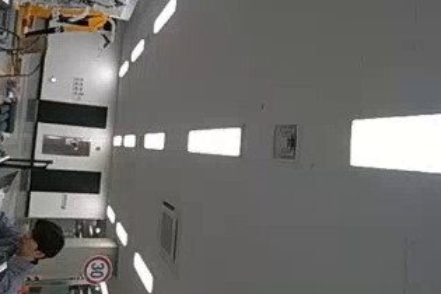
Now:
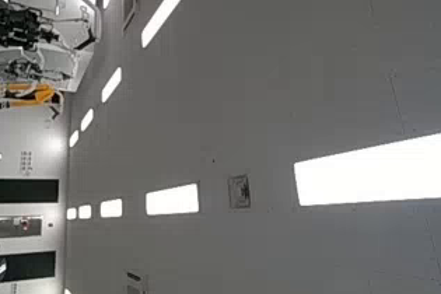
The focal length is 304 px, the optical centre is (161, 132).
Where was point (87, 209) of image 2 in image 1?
[132, 138]
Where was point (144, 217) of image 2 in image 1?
[185, 154]
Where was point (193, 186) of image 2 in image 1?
[237, 130]
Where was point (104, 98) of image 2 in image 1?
[156, 29]
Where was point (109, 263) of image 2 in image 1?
[148, 191]
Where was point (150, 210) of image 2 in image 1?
[191, 148]
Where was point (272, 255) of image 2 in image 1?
[308, 209]
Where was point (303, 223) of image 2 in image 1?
[349, 183]
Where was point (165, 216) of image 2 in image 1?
[206, 155]
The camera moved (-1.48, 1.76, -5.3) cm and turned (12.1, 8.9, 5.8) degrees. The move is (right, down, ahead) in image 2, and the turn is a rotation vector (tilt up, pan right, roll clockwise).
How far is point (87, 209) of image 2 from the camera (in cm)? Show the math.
Same point in image 1: (132, 138)
Lens distortion: small
Corrected for the turn = (132, 138) rotated by (-12.1, -8.9, -5.8) degrees = (86, 210)
Shift in x = 86 - 87 = -1 px, too small to triangulate
Estimated depth ~ 669.7 cm
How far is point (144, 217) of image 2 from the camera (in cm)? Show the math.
Same point in image 1: (185, 154)
Lens distortion: small
Corrected for the turn = (185, 154) rotated by (-12.1, -8.9, -5.8) degrees = (143, 220)
Shift in y = 220 - 217 = 3 px, too small to triangulate
Estimated depth ~ 396.7 cm
